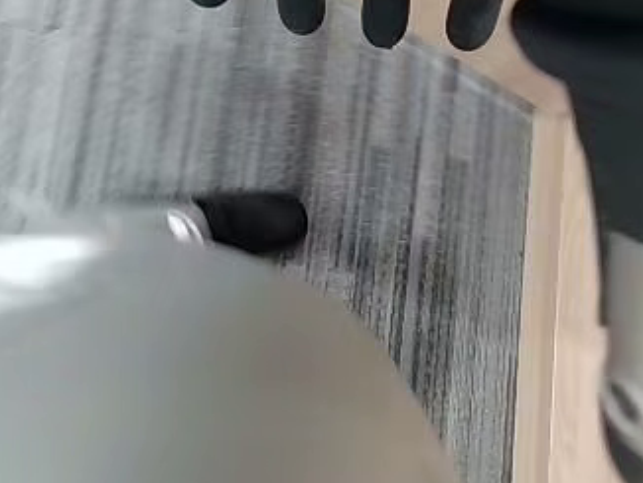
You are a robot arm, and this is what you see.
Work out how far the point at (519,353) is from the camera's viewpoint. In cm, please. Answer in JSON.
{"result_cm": 71.5}
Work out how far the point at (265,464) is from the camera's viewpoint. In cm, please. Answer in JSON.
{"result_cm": 15.8}
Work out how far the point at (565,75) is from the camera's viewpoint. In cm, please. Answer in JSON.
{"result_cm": 6.7}
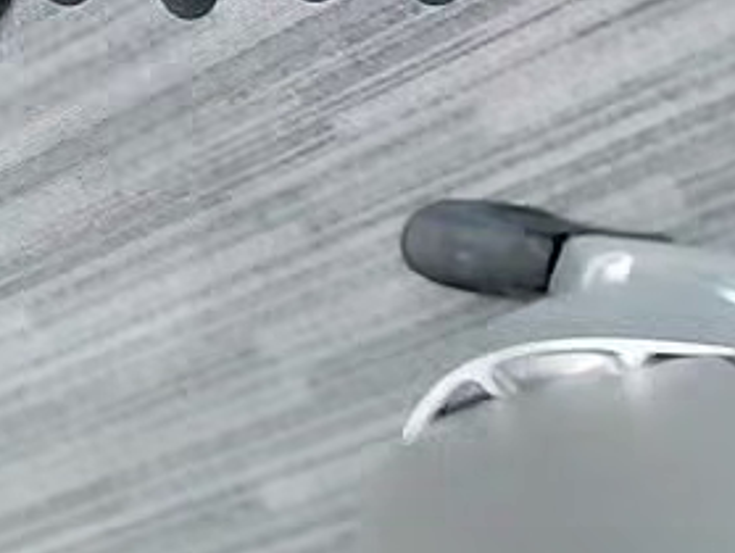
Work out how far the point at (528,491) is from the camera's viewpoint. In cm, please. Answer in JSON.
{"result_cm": 23.2}
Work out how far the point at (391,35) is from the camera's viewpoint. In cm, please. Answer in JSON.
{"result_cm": 58.3}
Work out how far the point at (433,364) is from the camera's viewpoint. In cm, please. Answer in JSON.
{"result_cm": 62.9}
